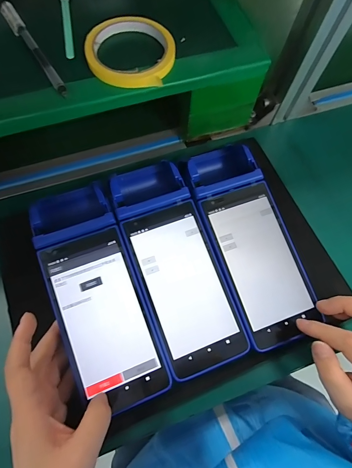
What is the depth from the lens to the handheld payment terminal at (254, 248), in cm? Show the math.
Edges: (212, 150), (292, 339)
True size across the line of sight ≈ 22.8 cm
Size in the image = √((292 - 212)² + (339 - 150)²) = 205 px
Focal length ≈ 280 px
Depth = focal length × true size / size in the image = 280 × 22.8 / 205 = 31.1 cm
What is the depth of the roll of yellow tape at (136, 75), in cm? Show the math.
Edges: (84, 50), (176, 50)
True size across the line of sight ≈ 9.4 cm
Size in the image = 176 - 84 = 92 px
Depth = focal length × true size / size in the image = 280 × 9.4 / 92 = 28.6 cm
